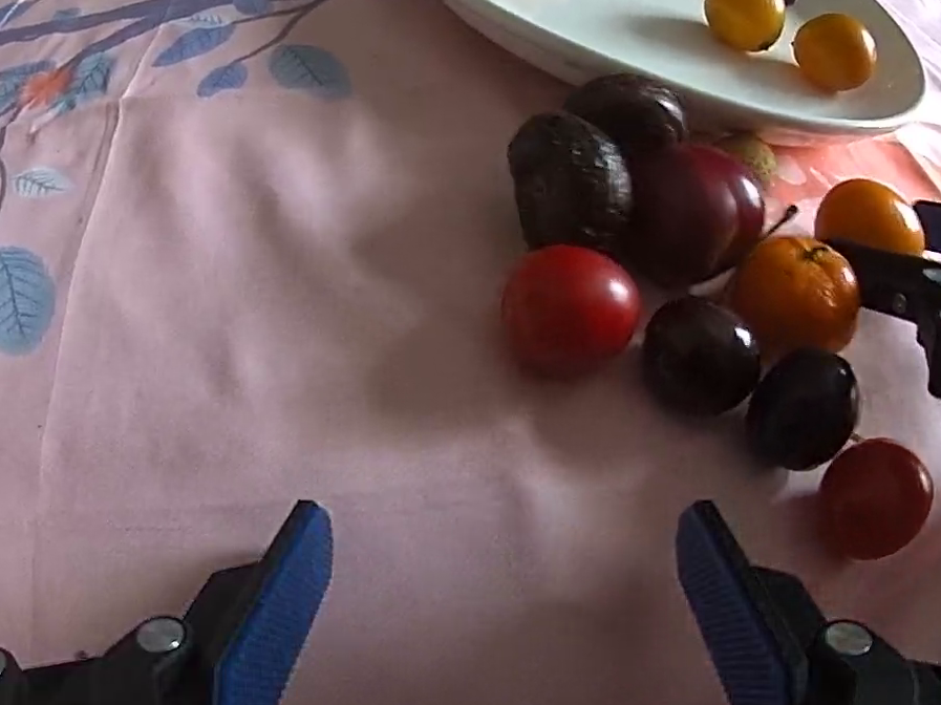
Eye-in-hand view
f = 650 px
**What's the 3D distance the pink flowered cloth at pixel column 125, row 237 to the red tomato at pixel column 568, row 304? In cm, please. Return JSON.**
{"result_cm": 12.4}

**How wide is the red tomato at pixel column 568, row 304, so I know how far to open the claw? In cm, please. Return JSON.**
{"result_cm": 3.2}

